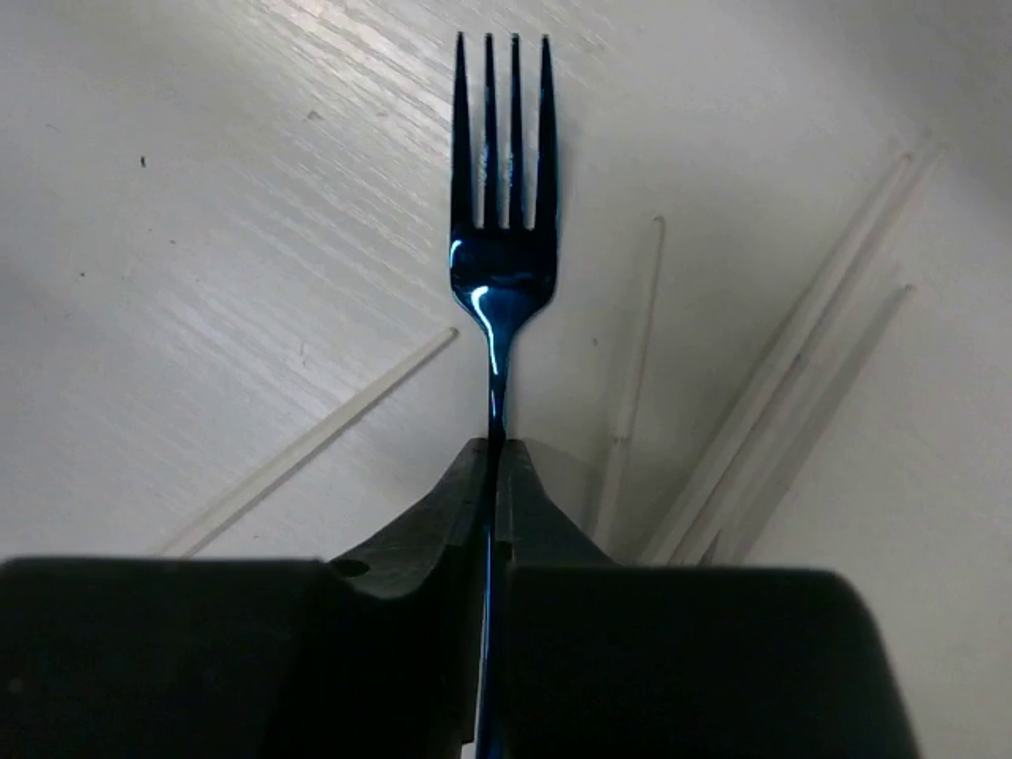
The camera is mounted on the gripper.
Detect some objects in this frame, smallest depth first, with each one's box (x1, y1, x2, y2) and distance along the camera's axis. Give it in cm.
- white thin stick: [640, 153, 912, 563], 14.3 cm
- white thin stick: [670, 150, 941, 565], 14.5 cm
- white thin stick: [591, 215, 666, 550], 15.0 cm
- white thin stick: [721, 285, 916, 565], 15.1 cm
- white thin stick: [155, 327, 457, 557], 15.6 cm

